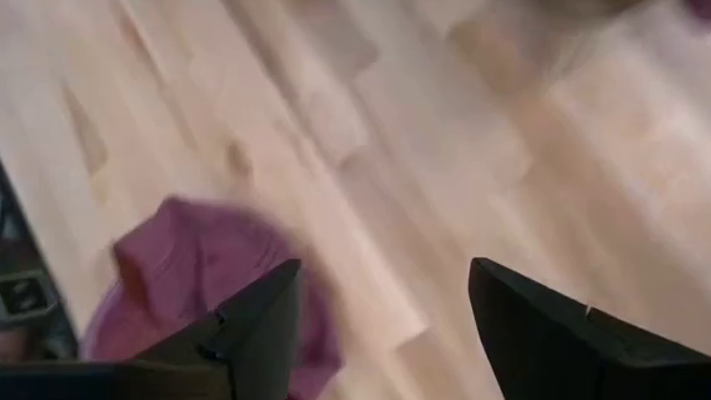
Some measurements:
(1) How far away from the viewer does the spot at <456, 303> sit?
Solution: 294 millimeters
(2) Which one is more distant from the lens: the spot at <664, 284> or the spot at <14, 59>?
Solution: The spot at <14, 59>
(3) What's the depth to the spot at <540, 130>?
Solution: 281 millimeters
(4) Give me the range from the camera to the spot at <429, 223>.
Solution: 303 millimeters
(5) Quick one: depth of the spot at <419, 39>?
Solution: 311 millimeters
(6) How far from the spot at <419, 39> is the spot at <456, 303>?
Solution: 200 millimeters
